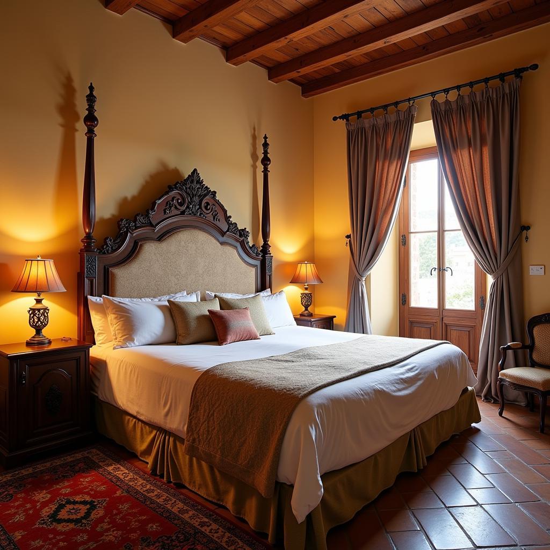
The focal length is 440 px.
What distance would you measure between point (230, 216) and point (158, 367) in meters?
2.10

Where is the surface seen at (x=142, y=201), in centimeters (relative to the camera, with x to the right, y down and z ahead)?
(-112, -63, 377)

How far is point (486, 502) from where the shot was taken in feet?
7.57

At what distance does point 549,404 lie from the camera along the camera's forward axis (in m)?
3.79

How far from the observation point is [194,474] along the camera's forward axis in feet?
7.77

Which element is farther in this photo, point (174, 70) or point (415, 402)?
point (174, 70)

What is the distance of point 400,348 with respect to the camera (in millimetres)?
3018

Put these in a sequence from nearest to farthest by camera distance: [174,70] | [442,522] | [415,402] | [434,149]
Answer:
[442,522]
[415,402]
[174,70]
[434,149]

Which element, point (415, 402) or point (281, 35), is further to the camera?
point (281, 35)

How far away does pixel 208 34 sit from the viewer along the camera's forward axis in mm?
4156

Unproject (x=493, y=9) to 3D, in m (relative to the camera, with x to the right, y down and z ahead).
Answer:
(1.84, -2.23, 3.73)

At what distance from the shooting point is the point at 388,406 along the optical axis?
233 centimetres

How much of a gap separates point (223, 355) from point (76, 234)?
60.7 inches

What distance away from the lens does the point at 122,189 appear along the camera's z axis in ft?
11.9

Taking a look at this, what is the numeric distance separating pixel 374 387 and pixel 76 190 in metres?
2.60

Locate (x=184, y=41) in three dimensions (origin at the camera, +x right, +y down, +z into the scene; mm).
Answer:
(-827, -2132, 4055)

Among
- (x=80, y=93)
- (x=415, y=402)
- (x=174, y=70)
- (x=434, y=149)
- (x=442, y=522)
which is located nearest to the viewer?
(x=442, y=522)

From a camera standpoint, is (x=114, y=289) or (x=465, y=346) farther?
(x=465, y=346)

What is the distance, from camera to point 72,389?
292 centimetres

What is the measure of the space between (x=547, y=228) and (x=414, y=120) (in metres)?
1.65

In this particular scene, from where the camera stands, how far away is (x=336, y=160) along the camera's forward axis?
5219 millimetres

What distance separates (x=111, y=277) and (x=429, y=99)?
3.48 meters

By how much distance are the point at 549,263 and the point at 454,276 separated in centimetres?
106
